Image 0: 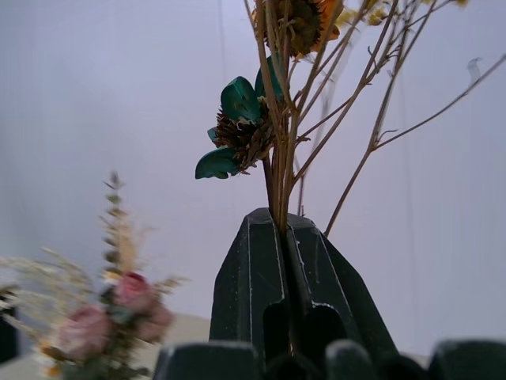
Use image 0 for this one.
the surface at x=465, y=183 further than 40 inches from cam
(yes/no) no
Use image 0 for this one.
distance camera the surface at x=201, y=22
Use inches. Roughly 29.9 inches from the viewpoint.
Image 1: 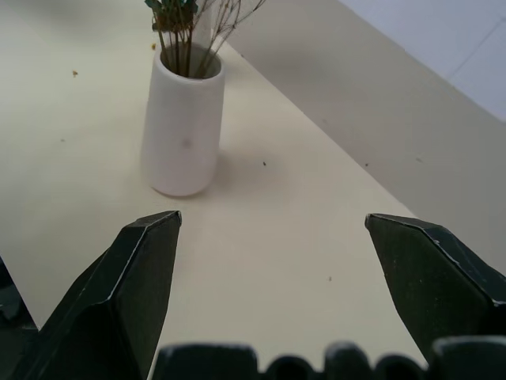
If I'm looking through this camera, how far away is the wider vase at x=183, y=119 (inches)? It's roughly 10.0 inches from the lens.
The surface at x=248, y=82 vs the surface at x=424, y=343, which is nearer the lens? The surface at x=424, y=343 is closer to the camera.
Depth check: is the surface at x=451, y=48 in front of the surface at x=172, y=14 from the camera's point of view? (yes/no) no
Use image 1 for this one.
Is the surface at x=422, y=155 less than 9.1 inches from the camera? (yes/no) no
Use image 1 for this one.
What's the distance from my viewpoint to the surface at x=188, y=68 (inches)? Roughly 10.5 inches from the viewpoint.
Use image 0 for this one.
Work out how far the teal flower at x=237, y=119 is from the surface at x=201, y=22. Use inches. Just about 30.4 inches.
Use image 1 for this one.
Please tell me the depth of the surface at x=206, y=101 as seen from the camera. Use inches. Roughly 9.7 inches from the viewpoint.
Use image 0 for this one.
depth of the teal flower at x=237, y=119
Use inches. I'd say 3.8 inches.
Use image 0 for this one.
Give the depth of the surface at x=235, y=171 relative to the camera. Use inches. The camera is 4.2 inches from the surface at x=235, y=171.
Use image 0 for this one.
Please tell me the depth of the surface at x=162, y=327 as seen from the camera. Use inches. Depth: 12.3 inches.
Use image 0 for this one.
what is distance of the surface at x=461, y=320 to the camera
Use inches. I'd say 21.8 inches.
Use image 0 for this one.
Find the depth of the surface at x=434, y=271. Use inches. Close to 22.3 inches.
